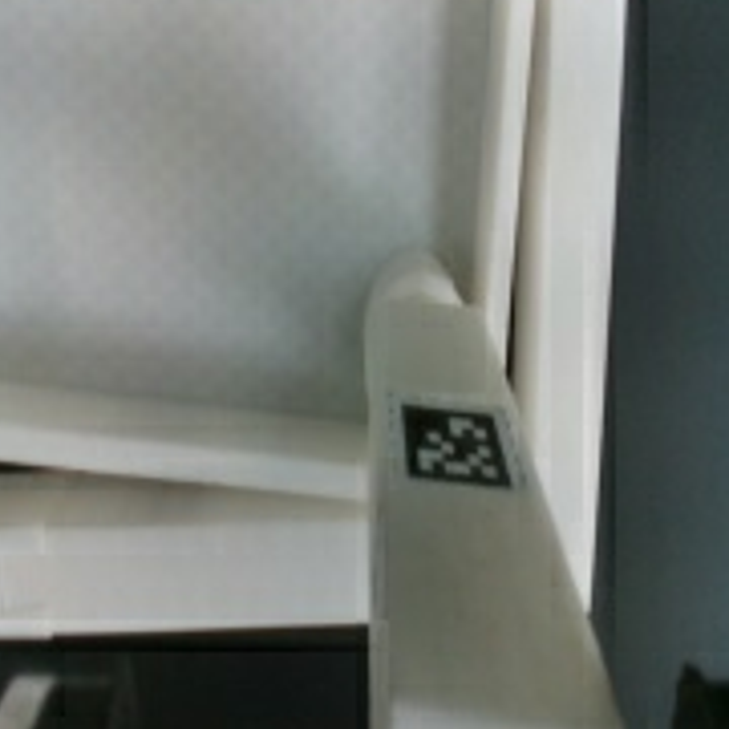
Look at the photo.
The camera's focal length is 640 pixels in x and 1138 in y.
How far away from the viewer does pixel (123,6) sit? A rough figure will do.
0.21 metres.
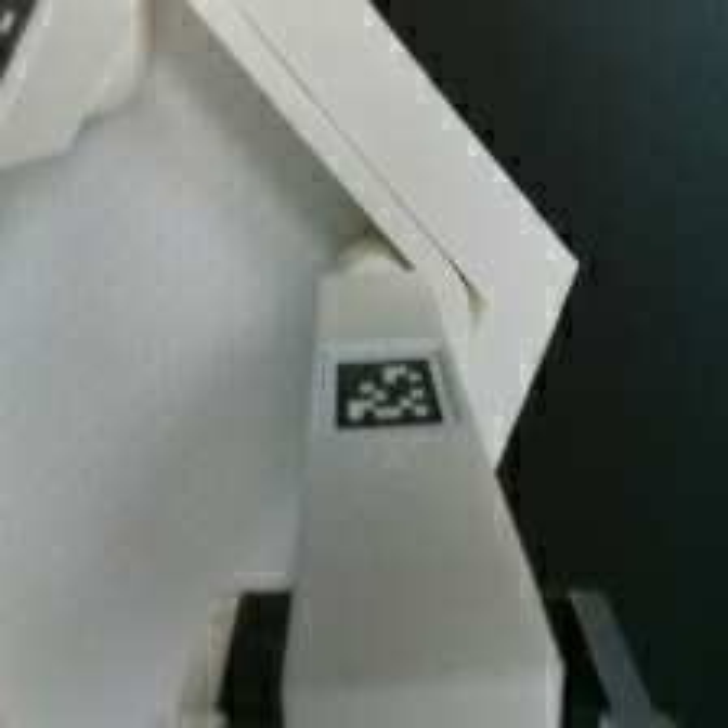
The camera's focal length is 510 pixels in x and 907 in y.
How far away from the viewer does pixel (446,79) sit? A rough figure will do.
0.17 metres.
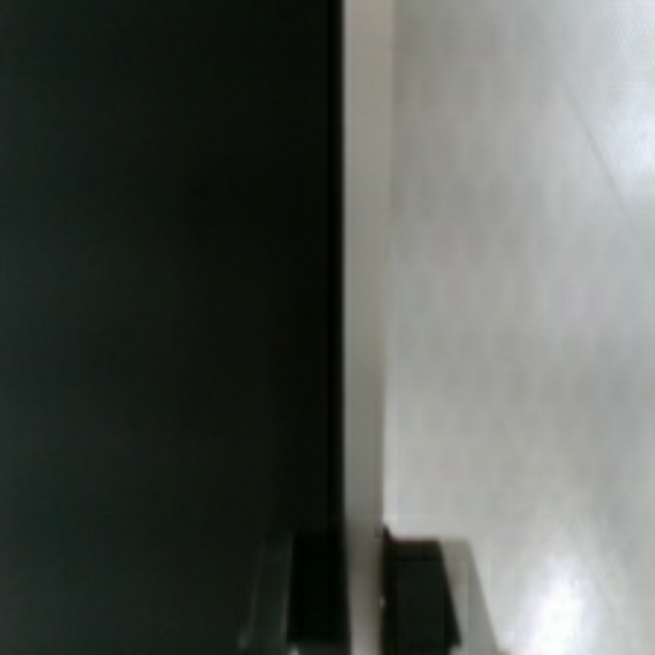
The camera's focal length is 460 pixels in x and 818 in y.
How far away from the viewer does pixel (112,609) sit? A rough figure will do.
0.13 metres.
